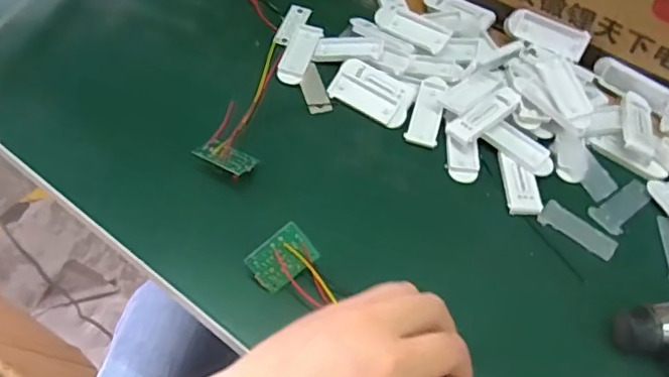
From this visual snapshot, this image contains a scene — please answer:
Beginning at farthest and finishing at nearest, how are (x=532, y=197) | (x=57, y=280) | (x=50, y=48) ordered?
(x=57, y=280) > (x=50, y=48) > (x=532, y=197)

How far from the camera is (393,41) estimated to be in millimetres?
436

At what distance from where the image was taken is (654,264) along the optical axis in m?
0.36

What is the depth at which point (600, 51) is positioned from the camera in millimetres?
421

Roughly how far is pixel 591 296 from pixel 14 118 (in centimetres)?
38.7

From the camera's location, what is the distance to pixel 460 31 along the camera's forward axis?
44.1cm

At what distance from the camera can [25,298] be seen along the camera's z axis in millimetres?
1119

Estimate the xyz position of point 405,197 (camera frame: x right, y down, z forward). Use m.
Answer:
(0.046, 0.006, 0.381)

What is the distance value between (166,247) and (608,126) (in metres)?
0.31

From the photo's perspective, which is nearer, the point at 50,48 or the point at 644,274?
the point at 644,274

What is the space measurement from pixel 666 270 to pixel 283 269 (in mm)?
233

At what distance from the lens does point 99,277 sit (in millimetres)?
1144

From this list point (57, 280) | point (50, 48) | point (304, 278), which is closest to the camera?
point (304, 278)

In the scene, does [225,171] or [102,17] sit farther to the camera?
[102,17]

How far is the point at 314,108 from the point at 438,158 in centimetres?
9.4

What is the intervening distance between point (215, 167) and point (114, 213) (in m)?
0.07

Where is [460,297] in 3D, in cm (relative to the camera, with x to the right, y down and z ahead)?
(7.5, 6.5, 34.8)

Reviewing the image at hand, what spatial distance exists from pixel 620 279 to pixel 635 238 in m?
0.04

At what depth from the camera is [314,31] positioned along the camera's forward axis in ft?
1.48

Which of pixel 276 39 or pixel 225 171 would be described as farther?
pixel 276 39

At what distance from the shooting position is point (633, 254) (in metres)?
0.36

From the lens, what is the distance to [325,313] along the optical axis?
285 millimetres

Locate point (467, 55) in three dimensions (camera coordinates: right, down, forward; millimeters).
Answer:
(99, -98, 433)
